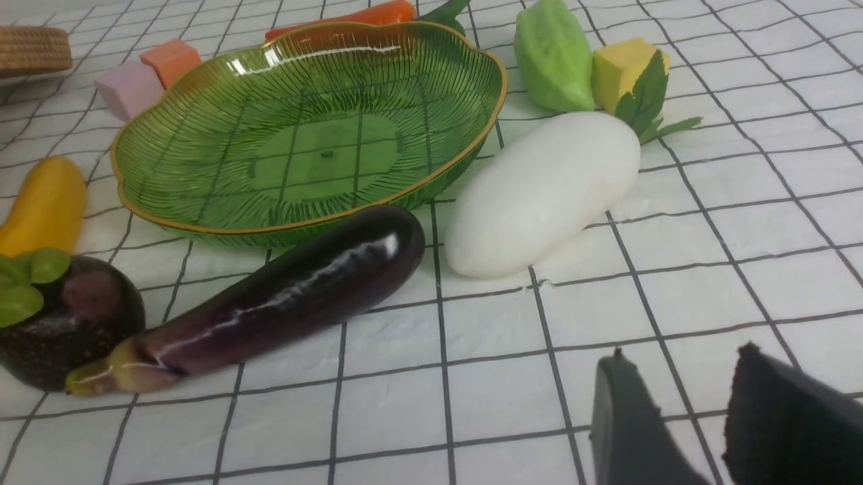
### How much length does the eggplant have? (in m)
Around 0.151m, longest side.

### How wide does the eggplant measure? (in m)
0.035m wide.

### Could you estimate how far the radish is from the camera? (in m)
The camera is 0.295m from the radish.

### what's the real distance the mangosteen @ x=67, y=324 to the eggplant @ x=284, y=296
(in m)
Around 0.092m.

